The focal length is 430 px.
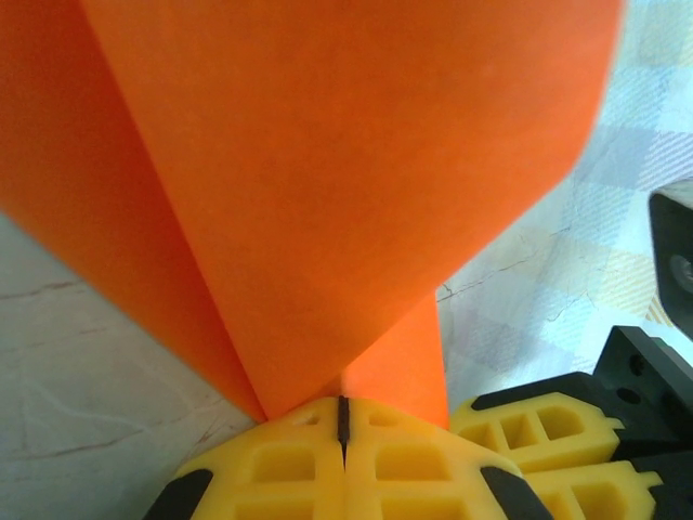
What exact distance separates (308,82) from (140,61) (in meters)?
0.024

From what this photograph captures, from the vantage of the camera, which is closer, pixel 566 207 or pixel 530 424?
pixel 530 424

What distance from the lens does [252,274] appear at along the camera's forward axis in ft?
0.218

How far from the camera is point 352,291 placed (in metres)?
0.083

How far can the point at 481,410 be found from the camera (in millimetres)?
131

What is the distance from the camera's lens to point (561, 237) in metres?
0.180

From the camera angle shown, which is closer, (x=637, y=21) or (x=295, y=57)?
(x=295, y=57)

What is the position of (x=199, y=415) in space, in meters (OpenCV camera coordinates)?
(-0.023, 0.025, 0.068)

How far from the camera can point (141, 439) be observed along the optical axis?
0.202 feet

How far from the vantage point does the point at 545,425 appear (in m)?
0.126

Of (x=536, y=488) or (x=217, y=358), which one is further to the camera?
(x=536, y=488)

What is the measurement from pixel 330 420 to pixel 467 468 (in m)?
0.026

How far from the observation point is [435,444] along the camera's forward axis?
2.76 inches

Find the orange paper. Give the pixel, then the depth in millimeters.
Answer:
[325,163], 70 millimeters

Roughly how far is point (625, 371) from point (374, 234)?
0.363 ft

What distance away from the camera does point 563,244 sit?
0.609 feet

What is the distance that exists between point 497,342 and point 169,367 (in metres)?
0.131

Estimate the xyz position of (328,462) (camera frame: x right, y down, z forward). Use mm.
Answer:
(-2, 31, 65)
